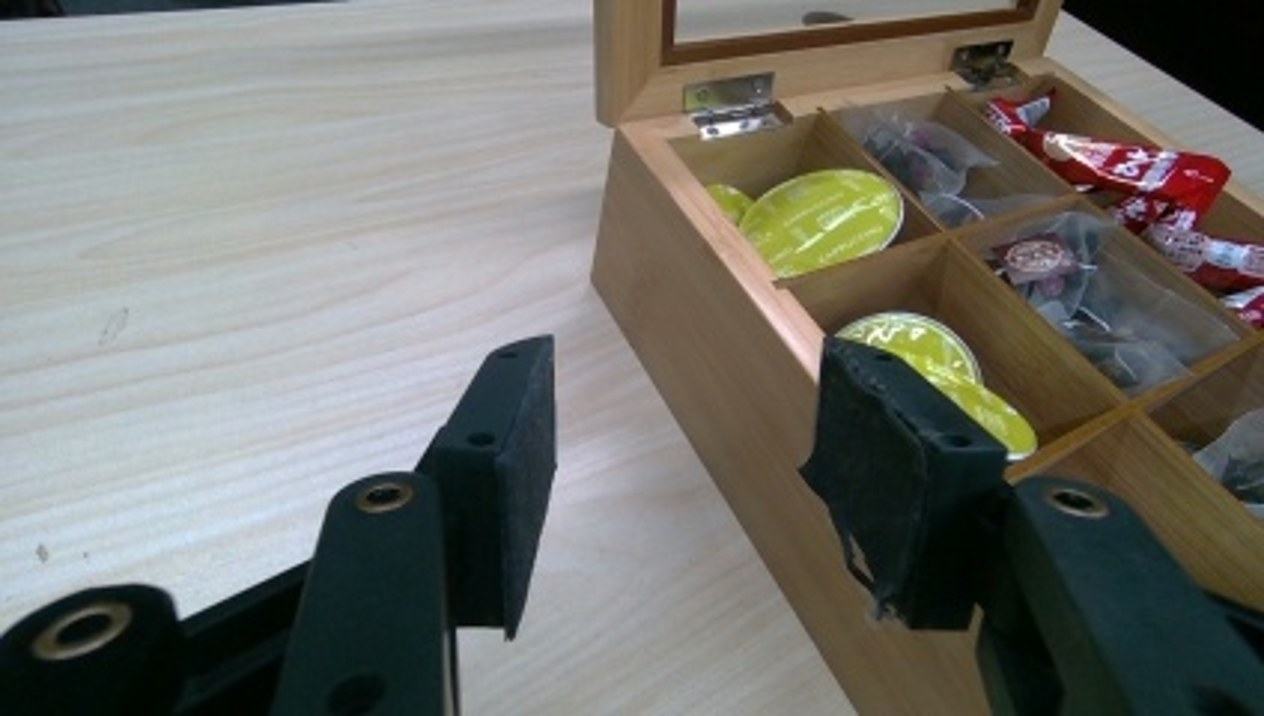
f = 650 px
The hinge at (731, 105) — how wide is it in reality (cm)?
It measures about 2.0 centimeters.

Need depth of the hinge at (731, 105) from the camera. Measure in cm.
22.9 centimeters.

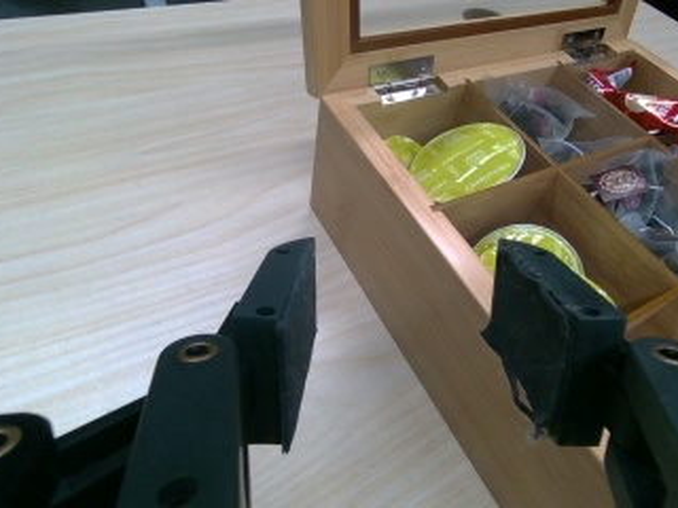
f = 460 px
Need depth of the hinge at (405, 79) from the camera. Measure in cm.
23.0 centimeters.

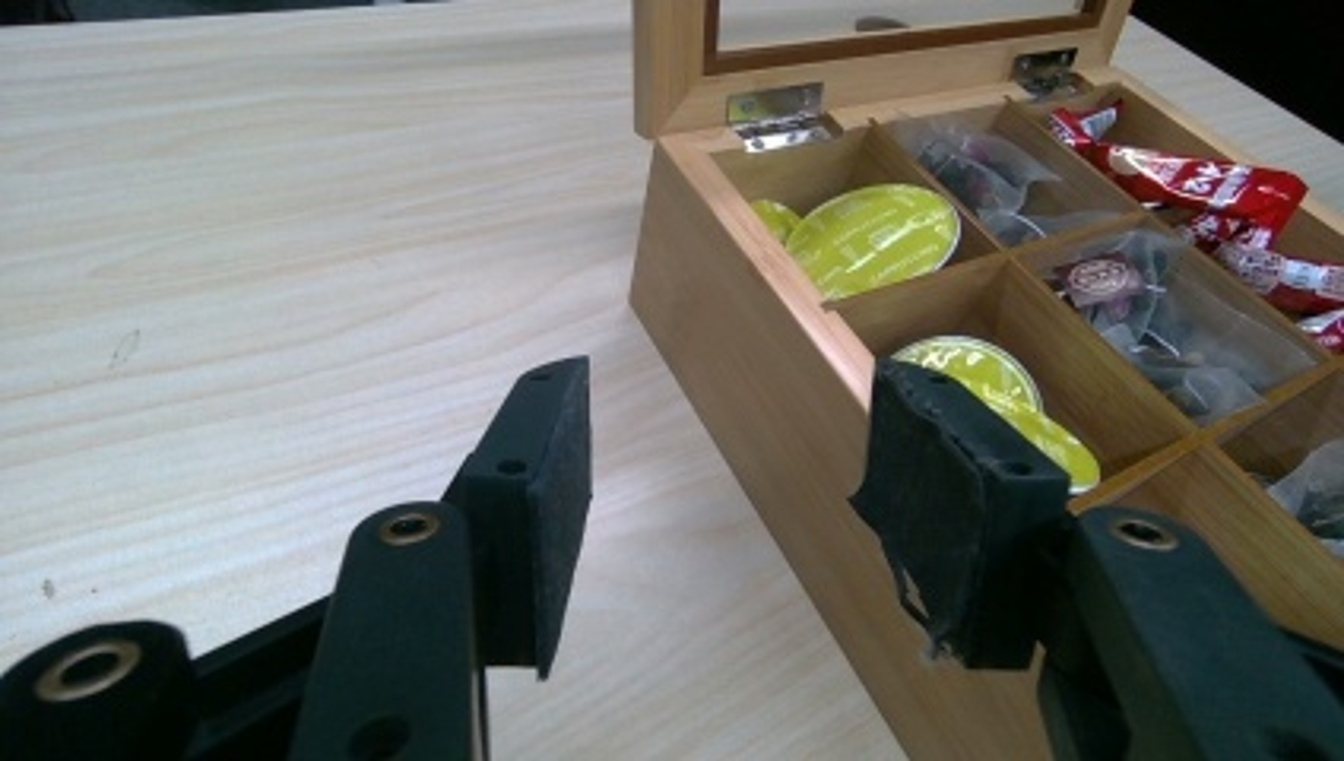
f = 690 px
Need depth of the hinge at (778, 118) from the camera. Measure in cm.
23.0 centimeters.

